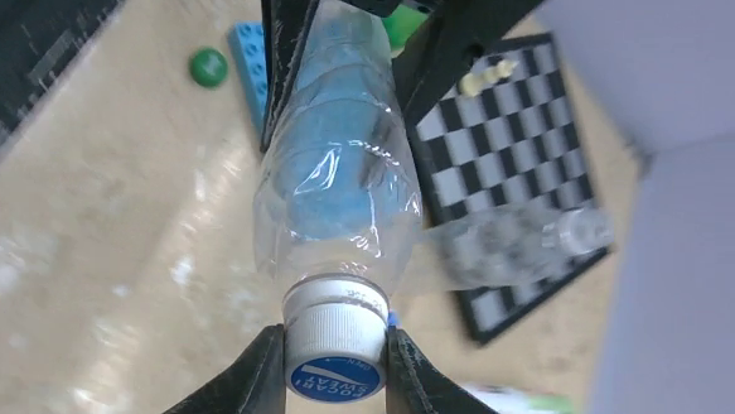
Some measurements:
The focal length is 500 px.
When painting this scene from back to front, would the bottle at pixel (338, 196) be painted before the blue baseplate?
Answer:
no
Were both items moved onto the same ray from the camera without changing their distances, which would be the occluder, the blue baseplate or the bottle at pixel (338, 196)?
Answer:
the bottle
